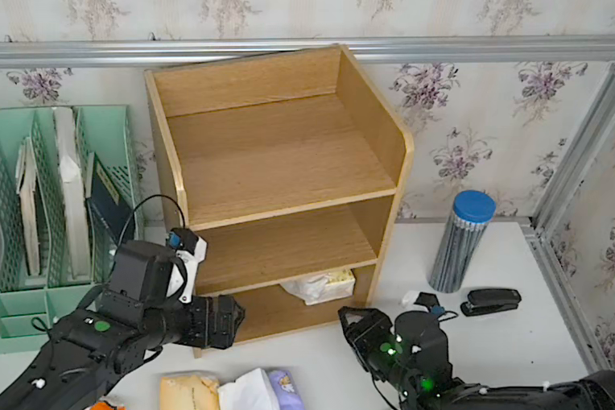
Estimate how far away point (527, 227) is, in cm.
125.2
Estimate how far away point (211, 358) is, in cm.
101.9
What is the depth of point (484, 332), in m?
1.07
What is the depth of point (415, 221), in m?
1.26
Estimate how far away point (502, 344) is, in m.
1.08
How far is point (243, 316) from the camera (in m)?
0.80
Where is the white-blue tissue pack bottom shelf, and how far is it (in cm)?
(264, 408), 87.6 cm
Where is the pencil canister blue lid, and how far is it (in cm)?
(472, 211), 97.4 cm
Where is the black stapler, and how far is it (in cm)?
(481, 300), 106.2 cm
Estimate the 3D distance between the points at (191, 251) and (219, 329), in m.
0.10
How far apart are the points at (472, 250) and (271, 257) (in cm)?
36.8
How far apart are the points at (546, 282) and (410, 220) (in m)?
0.29
